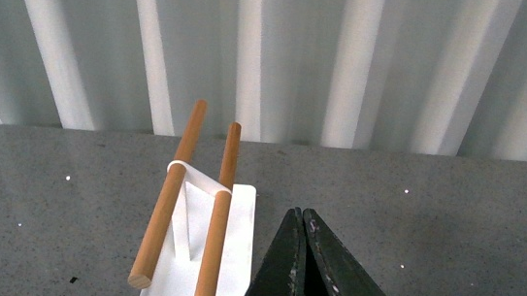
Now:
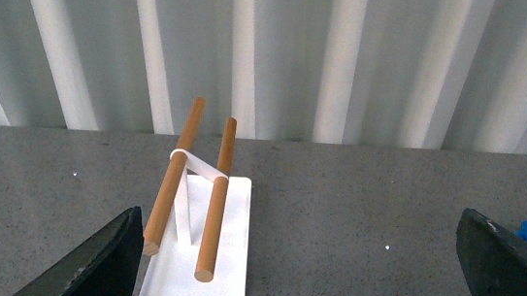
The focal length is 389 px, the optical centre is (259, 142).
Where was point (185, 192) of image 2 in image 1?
[184, 203]
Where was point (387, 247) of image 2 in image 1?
[402, 266]
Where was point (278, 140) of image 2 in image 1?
[284, 143]
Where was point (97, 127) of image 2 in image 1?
[93, 126]
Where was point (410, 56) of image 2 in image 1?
[428, 57]
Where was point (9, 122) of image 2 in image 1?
[1, 120]
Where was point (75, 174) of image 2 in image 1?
[68, 178]
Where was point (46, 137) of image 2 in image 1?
[39, 137]
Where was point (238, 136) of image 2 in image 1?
[242, 139]
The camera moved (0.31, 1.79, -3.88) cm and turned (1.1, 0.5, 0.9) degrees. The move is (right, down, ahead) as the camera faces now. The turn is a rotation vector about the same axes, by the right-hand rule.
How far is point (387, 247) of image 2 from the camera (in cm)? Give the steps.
In image 1: (402, 266)
Lens distortion: small
Without the rotation = (402, 266) rotated by (-1.1, -0.5, -0.9) degrees = (401, 272)
Parallax in y = 272 - 247 = 25 px
Pixels from centre = 272 - 142 = 130 px
Depth = (focal length * move down - pixels from centre * move ahead) / parallax = (389 * 1.79 - 130 * (-3.88)) / 25 = (696.31 - (-504.4)) / 25 = 1200.71 / 25 = 48.0 cm
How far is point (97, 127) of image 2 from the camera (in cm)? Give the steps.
In image 1: (93, 126)
Lens distortion: small
Without the rotation = (93, 126) rotated by (-1.1, -0.5, -0.9) degrees = (89, 136)
Parallax in y = 136 - 127 = 9 px, too small to triangulate
Estimated depth ~ 68.7 cm
